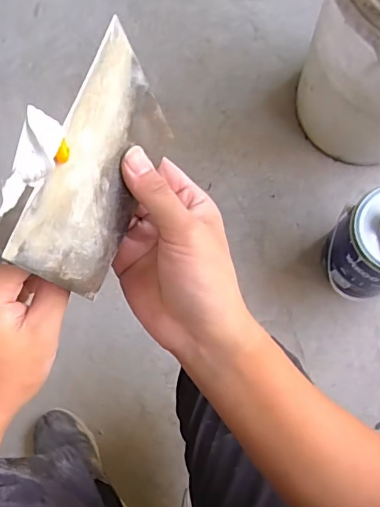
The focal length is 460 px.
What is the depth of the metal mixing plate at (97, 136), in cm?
26.5
